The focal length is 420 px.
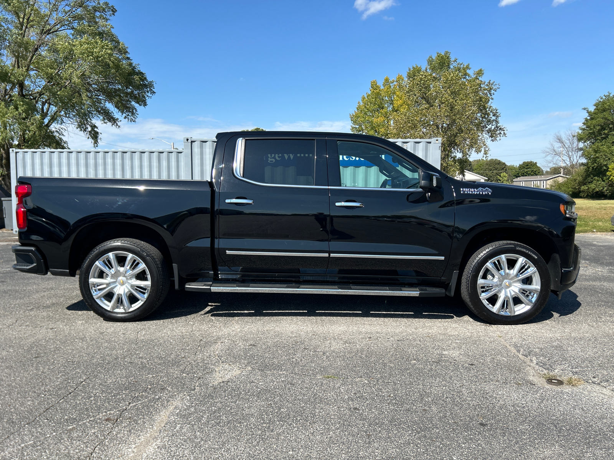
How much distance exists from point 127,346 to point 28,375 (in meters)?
0.74

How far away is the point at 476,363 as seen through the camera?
3283 mm

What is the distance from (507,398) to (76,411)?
8.94ft

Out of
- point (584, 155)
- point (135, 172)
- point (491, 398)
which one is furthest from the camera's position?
point (584, 155)

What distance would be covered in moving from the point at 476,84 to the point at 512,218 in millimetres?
32499

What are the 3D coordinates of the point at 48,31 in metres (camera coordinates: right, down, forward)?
(-14.26, -10.96, 23.03)

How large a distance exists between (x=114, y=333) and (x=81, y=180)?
1584 millimetres

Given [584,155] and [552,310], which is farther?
[584,155]

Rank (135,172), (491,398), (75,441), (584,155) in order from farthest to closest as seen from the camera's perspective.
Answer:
1. (584,155)
2. (135,172)
3. (491,398)
4. (75,441)

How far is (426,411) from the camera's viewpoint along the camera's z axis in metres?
2.58

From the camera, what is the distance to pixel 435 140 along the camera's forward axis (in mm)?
10609

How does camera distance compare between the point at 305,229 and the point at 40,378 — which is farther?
the point at 305,229

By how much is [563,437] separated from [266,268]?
9.15 ft

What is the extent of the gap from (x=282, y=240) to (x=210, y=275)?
85 centimetres

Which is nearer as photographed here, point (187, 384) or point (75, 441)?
point (75, 441)

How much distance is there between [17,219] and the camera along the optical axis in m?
4.27

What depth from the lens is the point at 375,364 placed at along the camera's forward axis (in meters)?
3.28

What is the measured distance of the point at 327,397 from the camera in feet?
9.00

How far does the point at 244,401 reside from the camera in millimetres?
2682

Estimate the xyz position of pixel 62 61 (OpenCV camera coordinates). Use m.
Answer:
(-12.78, -8.81, 21.84)

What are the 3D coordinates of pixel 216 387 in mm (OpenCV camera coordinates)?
(-621, 1083, 2875)

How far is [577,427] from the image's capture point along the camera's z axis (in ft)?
7.91

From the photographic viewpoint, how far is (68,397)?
2.71 m
